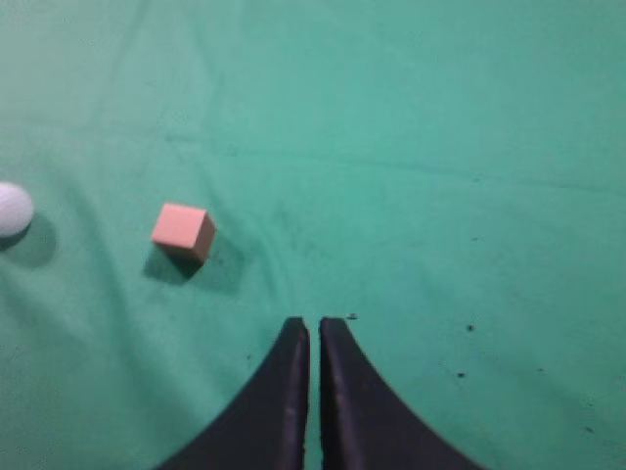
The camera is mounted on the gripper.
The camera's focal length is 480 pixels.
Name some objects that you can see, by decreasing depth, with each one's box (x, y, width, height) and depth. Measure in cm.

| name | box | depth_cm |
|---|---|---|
| white ball | [0, 182, 34, 56] | 34.8 |
| pink cube | [152, 203, 64, 60] | 32.8 |

